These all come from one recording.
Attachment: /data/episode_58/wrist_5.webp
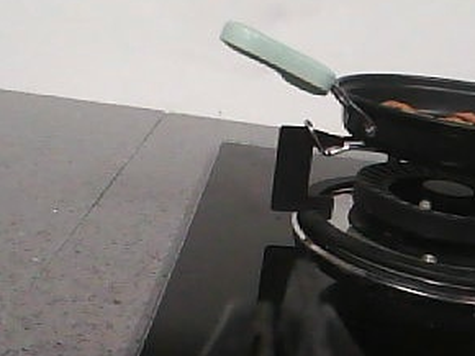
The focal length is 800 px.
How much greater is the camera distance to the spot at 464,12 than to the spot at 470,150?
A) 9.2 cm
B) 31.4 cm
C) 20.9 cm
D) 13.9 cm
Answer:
B
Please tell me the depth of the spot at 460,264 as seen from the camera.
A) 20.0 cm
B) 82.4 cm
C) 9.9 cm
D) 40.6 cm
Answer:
D
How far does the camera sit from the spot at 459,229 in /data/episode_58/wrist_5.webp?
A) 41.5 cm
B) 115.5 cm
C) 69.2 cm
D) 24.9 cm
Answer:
A
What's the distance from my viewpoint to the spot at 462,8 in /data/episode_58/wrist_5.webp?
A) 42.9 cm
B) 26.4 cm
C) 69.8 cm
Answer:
C
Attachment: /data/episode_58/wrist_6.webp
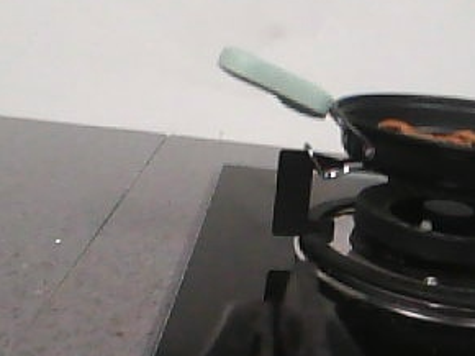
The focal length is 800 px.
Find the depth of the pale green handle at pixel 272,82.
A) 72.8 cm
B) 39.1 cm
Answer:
B
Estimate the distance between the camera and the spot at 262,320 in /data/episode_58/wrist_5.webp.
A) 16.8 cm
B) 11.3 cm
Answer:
B
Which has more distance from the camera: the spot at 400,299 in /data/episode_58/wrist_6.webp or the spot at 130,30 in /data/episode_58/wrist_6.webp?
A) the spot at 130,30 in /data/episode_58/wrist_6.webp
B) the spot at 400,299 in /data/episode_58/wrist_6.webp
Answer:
A
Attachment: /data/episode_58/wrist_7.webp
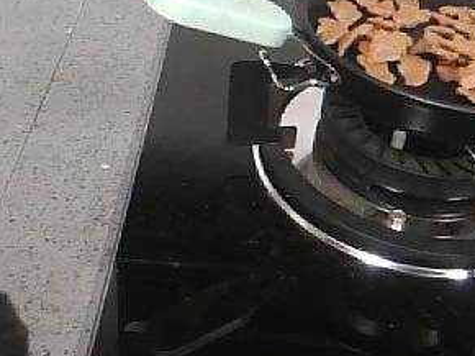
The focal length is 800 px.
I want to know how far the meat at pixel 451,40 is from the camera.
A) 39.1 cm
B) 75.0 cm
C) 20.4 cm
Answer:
A
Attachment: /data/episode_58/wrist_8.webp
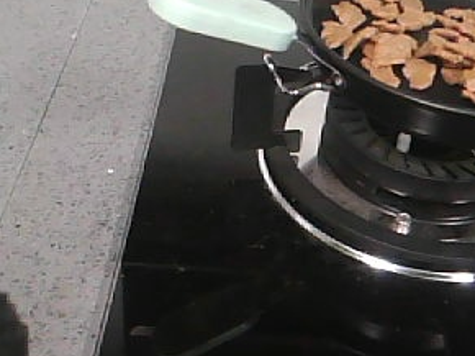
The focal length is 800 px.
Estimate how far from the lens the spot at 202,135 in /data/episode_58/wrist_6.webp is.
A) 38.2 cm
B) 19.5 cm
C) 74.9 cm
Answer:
C
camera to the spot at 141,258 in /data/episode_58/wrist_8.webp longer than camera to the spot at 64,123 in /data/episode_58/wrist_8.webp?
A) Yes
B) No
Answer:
B
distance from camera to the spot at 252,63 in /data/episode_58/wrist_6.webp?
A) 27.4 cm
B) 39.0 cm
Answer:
B
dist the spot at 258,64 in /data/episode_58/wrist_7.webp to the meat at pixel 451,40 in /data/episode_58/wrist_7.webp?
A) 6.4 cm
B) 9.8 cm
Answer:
B
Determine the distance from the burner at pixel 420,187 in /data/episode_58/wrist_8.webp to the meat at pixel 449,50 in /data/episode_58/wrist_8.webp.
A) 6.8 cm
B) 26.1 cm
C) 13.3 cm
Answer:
A
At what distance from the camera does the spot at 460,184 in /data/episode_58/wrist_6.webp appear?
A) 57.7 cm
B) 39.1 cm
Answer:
B
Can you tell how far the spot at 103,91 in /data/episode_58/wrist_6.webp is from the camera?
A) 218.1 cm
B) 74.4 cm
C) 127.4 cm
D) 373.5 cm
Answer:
B
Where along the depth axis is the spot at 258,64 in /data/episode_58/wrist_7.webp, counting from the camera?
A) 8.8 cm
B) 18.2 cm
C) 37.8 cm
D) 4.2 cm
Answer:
C
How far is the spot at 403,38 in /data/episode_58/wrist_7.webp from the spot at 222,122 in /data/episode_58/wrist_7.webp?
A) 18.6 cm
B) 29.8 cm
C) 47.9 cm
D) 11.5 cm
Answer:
D
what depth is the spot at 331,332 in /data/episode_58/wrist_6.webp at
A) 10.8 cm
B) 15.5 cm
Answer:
A
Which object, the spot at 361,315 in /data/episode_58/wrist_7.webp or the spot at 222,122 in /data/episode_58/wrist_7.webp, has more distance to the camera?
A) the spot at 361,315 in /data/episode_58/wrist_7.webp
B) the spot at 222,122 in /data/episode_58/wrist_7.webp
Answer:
B
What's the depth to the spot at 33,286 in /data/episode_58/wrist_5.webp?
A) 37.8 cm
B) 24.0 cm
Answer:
A
